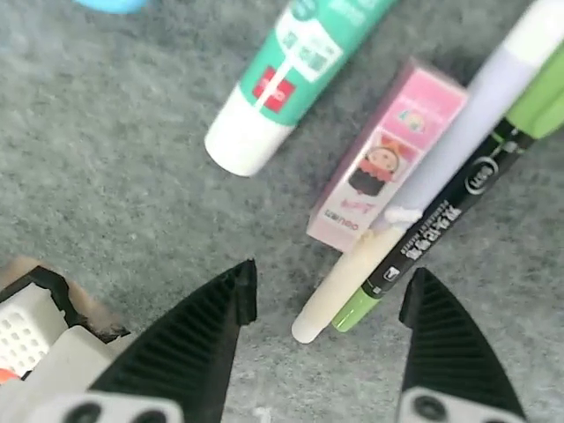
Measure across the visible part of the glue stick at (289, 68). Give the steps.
Real size ≈ 1.9 cm
Edge pixels: (262, 46), (319, 93)
Apparent size = sqrt((319 - 262)^2 + (93 - 46)^2) = 74 px
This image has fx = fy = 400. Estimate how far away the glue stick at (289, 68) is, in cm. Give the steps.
Distance = focal length * real size / apparent size = 400 * 1.9 / 74 = 10.3 cm
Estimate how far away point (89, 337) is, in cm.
18.7
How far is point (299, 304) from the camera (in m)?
0.172
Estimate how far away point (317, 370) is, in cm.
19.4
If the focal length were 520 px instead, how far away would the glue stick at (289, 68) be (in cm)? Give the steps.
Distance = focal length * real size / apparent size = 520 * 1.9 / 74 = 13.4 cm
